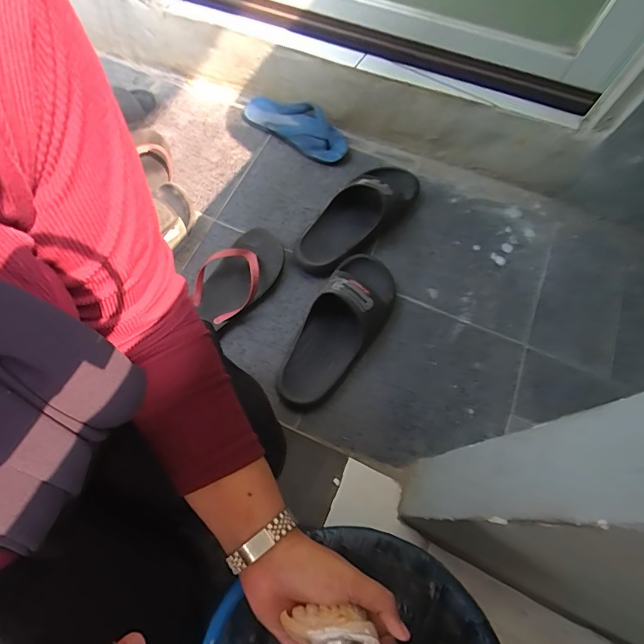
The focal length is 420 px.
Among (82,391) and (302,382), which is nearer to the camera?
(82,391)

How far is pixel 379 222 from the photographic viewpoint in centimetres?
78.1

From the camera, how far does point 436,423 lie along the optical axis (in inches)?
26.65

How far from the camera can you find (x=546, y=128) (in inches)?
31.34

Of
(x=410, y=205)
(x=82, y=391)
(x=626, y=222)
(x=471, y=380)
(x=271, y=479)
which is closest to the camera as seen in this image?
(x=82, y=391)

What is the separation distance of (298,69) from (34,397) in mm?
855

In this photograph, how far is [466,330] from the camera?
2.480 feet

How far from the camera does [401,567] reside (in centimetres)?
36.5

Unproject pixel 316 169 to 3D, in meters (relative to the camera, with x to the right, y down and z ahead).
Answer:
(-0.017, -0.308, 0.873)

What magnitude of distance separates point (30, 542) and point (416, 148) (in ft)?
2.917

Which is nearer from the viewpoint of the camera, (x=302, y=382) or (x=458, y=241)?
(x=302, y=382)

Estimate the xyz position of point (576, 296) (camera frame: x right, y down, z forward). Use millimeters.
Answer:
(448, -43, 825)

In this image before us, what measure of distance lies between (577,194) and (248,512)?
34.06 inches

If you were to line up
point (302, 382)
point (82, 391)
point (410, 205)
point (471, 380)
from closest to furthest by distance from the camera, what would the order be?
point (82, 391)
point (302, 382)
point (471, 380)
point (410, 205)

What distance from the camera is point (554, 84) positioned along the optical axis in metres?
0.772

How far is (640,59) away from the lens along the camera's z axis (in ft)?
2.239

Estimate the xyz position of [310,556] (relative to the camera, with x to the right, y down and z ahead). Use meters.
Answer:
(-0.009, 0.170, 0.304)

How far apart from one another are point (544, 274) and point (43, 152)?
83.6 cm

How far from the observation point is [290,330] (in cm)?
71.0

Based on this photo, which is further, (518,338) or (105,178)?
(518,338)

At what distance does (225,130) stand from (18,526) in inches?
33.48

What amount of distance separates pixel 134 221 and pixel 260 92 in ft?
2.545

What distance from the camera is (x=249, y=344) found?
0.690m
